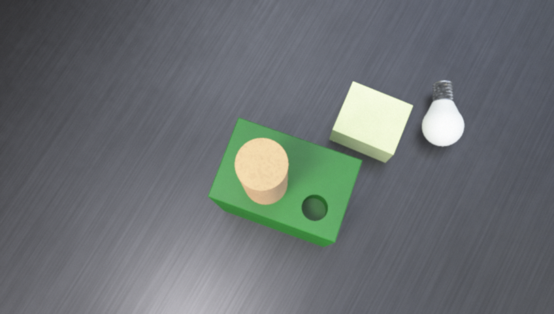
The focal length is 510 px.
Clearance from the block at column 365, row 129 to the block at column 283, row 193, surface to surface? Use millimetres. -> about 24 mm
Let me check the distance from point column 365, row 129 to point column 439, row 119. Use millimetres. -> about 50 mm
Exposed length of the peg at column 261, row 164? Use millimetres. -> about 53 mm
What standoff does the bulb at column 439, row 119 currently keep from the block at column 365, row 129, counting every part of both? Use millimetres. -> about 11 mm
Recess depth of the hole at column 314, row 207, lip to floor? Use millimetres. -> about 17 mm
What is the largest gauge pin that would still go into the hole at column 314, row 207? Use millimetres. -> about 14 mm
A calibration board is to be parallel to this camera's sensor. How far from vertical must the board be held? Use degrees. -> about 78°
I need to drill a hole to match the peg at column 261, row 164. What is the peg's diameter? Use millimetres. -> about 23 mm
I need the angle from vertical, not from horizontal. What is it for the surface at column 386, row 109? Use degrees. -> about 90°
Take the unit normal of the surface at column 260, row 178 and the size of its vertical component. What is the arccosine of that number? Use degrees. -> about 0°
